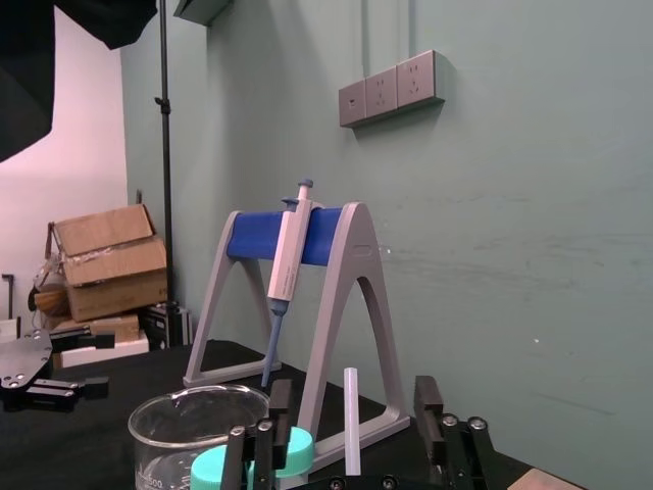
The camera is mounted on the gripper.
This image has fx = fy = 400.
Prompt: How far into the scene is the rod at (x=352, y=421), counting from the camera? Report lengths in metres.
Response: 0.189

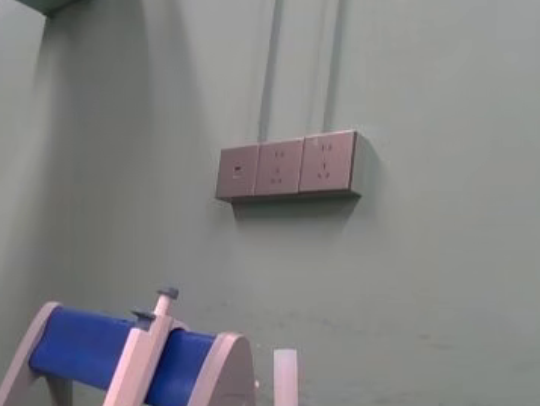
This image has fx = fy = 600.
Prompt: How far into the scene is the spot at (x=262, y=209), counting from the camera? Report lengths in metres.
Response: 0.973

